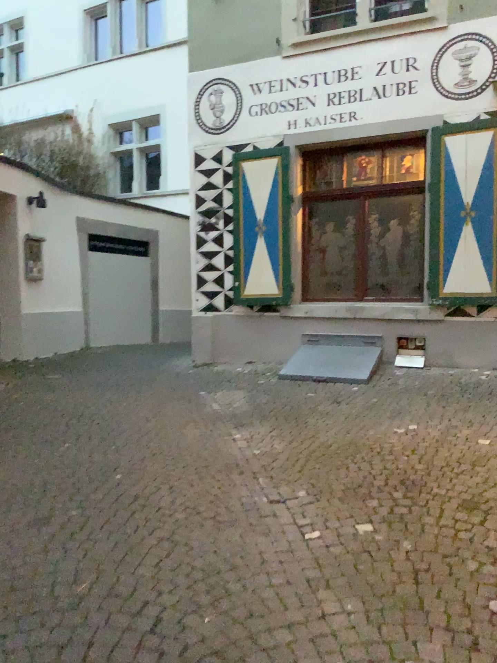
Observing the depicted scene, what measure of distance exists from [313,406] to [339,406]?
0.77 ft

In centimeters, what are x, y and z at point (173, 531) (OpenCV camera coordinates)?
(-35, 99, 262)

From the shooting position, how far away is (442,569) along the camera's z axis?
2297mm

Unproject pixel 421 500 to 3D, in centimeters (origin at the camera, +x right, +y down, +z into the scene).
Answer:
(94, 94, 294)

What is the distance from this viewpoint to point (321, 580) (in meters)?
2.25

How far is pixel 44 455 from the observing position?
356 centimetres

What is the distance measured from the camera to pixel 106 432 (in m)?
4.13

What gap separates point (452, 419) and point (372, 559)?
2.11 metres

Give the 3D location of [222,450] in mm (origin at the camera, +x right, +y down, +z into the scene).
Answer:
(-175, 892, 3873)

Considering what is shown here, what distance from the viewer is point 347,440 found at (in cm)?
397

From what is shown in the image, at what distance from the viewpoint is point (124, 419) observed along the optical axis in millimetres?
4516

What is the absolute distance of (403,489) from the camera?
121 inches

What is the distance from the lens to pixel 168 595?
2.09 meters

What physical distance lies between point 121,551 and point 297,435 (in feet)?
6.66

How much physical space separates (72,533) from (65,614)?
60cm

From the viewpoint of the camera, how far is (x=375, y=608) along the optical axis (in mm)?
2061

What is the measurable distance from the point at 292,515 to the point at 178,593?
34.9 inches
